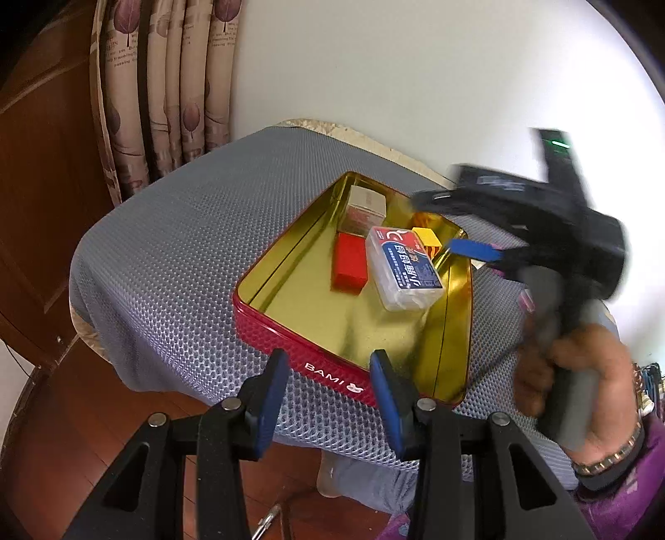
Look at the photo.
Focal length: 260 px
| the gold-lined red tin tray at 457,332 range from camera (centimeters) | 21.0 |
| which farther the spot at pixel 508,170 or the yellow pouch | not in frame |
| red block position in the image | 350,265 |
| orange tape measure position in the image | not in frame |
